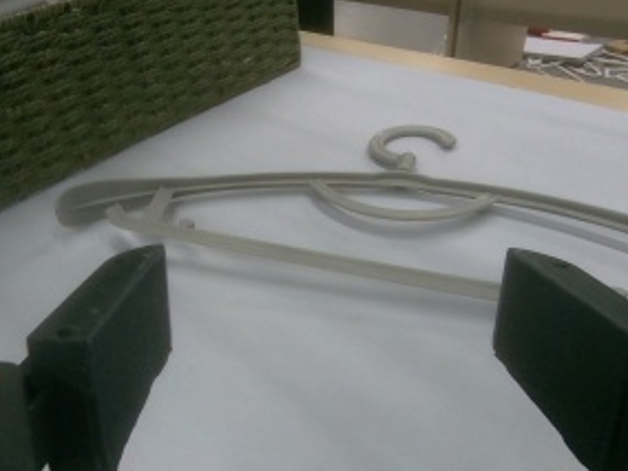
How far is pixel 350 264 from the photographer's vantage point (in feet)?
0.904

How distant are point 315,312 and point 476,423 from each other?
3.61 inches

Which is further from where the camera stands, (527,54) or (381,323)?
(527,54)

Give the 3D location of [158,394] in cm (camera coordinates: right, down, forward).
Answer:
(-7.2, 7.3, 21.7)

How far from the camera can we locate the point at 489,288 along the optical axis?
0.829 feet

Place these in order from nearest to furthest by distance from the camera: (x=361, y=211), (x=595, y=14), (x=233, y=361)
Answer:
(x=233, y=361) < (x=361, y=211) < (x=595, y=14)

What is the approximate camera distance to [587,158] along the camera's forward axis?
0.349 meters

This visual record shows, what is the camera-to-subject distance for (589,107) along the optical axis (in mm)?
412

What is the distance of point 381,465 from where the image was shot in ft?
0.615

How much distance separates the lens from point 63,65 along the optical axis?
34.1cm

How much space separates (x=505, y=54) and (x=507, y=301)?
218.8 centimetres

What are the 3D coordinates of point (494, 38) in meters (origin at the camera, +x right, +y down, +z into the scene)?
(0.691, -0.758, 1.890)

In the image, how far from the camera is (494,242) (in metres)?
0.285

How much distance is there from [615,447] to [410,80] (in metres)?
0.446

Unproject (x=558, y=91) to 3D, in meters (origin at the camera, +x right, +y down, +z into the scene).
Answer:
(0.238, -0.140, 0.481)

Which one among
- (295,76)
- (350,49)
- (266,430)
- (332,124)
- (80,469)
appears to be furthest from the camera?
(350,49)

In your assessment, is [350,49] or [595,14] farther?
[595,14]

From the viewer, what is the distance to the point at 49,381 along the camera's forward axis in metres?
0.063

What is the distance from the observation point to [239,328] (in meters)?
0.246

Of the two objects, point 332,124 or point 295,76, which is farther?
point 295,76

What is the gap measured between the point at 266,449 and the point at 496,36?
203.3 centimetres

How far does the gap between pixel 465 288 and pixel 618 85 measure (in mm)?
2047

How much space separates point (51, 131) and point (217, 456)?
27.9 centimetres
